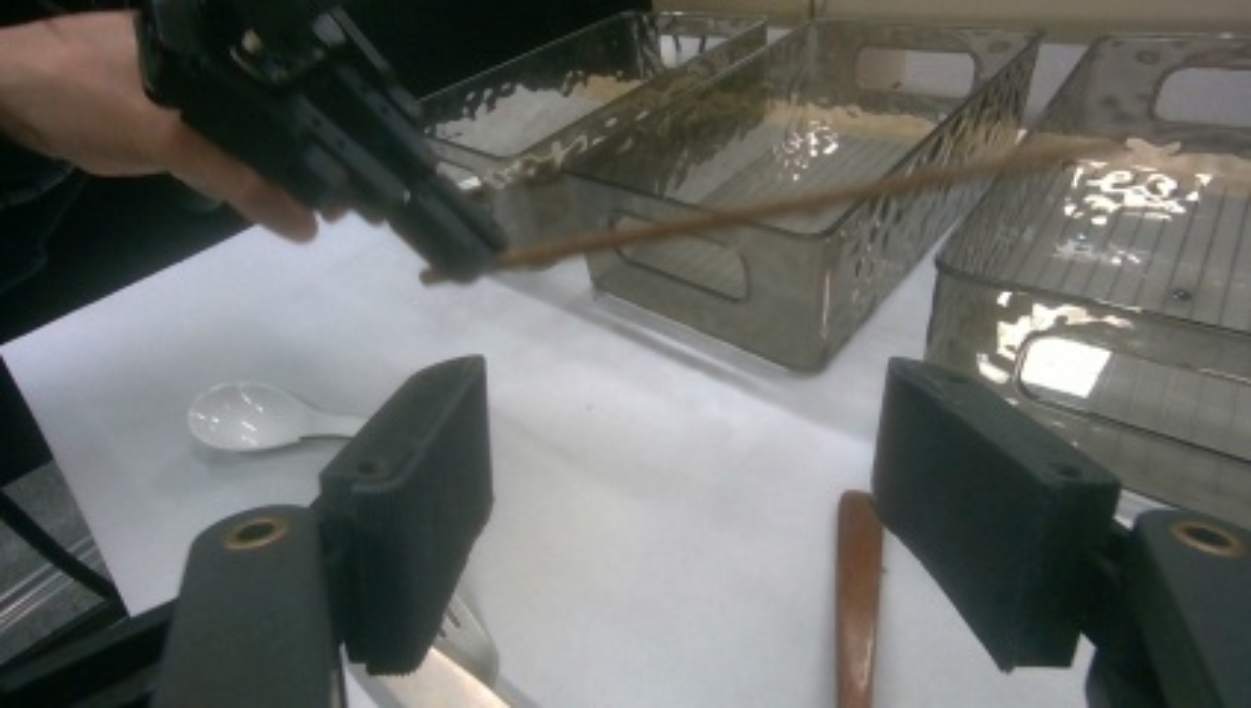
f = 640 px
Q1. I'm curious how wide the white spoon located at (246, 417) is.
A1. To fit around the white spoon located at (246, 417), the fingers should spread 0.030 m.

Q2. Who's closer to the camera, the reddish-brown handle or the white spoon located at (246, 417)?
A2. Between the reddish-brown handle and the white spoon located at (246, 417), the one that comes first in depth is the reddish-brown handle.

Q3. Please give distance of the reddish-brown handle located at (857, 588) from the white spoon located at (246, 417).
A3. The segment joining the reddish-brown handle located at (857, 588) and the white spoon located at (246, 417) has a length of 0.299 m.

